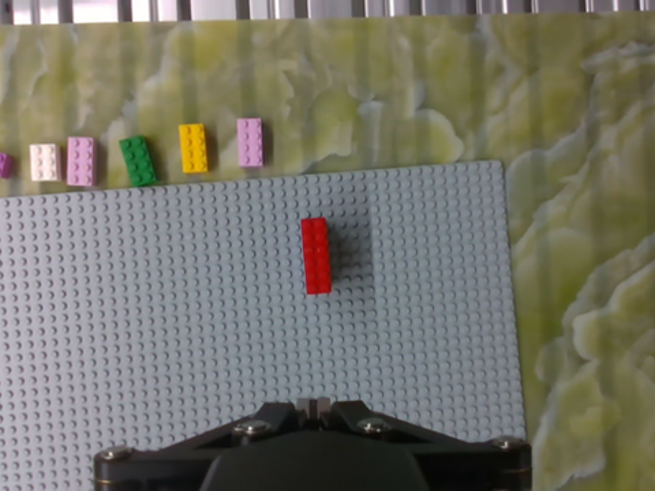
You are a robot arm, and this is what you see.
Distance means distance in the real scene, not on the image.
The distance of point (292, 72) from point (415, 38) is about 3.5 inches.
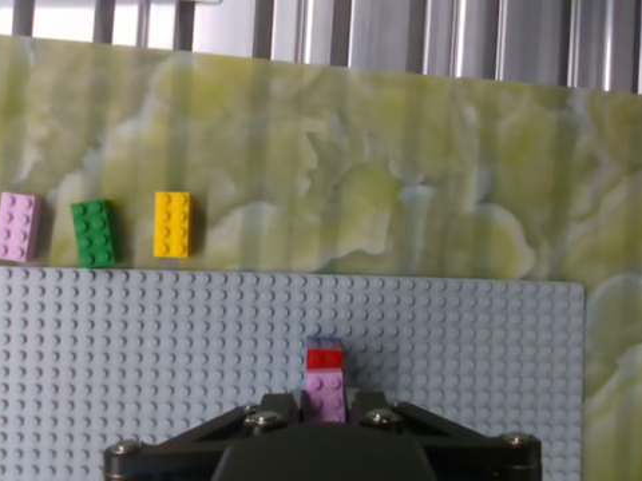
The distance of point (143, 317) from point (197, 299) is about 1.1 inches.
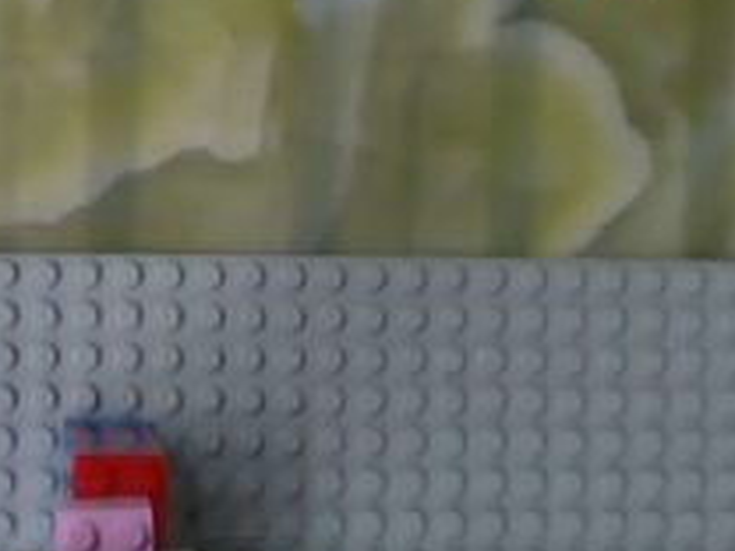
The distance of point (372, 464) from point (683, 273) is about 2.9 inches.
